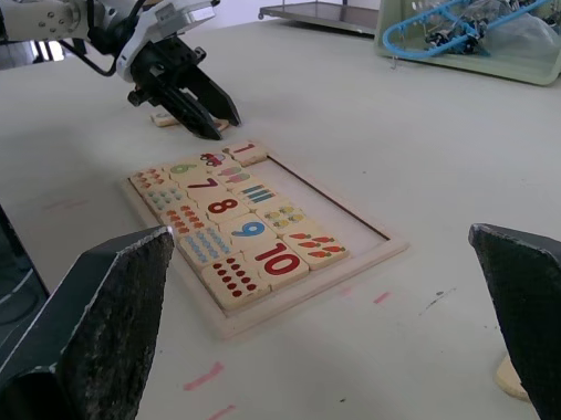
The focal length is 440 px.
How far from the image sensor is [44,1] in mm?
373

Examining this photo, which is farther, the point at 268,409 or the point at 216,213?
the point at 216,213

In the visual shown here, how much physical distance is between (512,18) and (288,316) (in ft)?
1.850

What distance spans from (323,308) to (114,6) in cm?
35.1

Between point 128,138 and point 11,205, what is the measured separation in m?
0.128

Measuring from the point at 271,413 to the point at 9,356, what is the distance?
0.143 m

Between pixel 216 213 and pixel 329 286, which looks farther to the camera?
pixel 216 213

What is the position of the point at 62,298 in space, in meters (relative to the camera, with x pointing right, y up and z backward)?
(-0.033, -0.013, -0.065)

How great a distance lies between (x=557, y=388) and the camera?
0.072 metres

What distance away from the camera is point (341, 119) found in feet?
1.445

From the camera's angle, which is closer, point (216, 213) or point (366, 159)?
point (216, 213)

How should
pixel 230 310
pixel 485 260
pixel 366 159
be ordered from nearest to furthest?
pixel 485 260
pixel 230 310
pixel 366 159

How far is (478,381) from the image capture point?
0.186 meters

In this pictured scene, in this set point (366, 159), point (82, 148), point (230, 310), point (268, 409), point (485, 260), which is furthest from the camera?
point (82, 148)

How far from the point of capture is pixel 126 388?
2.86 inches

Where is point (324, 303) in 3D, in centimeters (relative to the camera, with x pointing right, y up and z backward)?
(2.4, -5.0, -23.2)

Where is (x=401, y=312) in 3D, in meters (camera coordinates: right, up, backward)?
(0.063, -0.053, -0.224)

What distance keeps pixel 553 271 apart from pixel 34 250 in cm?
29.8

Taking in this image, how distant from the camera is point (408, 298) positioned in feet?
0.759

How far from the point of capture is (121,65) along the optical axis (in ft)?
1.338

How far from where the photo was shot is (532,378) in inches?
3.12

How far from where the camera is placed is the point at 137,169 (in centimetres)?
37.4

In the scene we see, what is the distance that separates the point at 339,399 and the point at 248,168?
0.217 m
